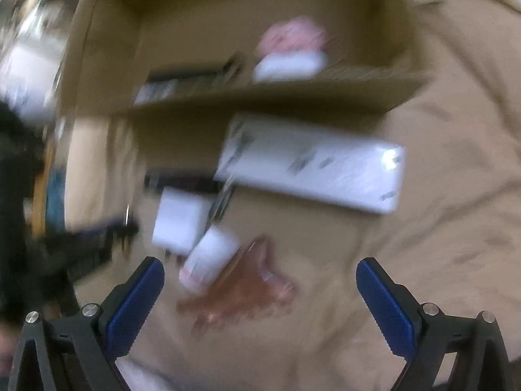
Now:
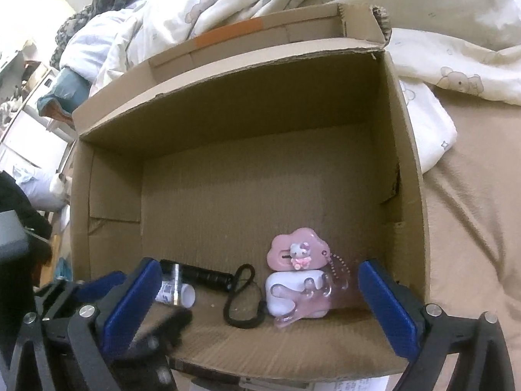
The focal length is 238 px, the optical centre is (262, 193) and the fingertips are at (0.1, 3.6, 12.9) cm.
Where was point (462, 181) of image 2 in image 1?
[455, 25]
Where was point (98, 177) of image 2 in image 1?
[100, 10]
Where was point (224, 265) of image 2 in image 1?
[212, 64]
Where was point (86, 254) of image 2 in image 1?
[76, 70]
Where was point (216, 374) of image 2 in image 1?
[195, 182]
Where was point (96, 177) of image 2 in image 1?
[99, 10]
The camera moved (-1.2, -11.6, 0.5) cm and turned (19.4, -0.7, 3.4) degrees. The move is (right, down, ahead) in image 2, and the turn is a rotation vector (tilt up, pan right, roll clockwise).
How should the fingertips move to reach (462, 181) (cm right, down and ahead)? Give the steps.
In image 1: (455, 25)
Lens distortion: too large to triangulate
Depth by eye ≈ 17.4 cm
Right of the camera ≈ 20.0 cm
Down from the camera ≈ -1.1 cm
From the fingertips = (right, down, depth) - fingertips = (20.0, -1.1, 17.4) - (0.1, 3.6, 12.9) = (19.9, -4.7, 4.5) cm
Between the fingers? no
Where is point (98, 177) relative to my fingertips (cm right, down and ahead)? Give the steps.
In image 1: (100, 10)
Lens distortion: too large to triangulate
Depth by eye ≈ 21.4 cm
Right of the camera ≈ -17.9 cm
Down from the camera ≈ -1.8 cm
From the fingertips = (right, down, depth) - fingertips = (-17.9, -1.8, 21.4) - (0.1, 3.6, 12.9) = (-18.0, -5.4, 8.5) cm
Between the fingers? no
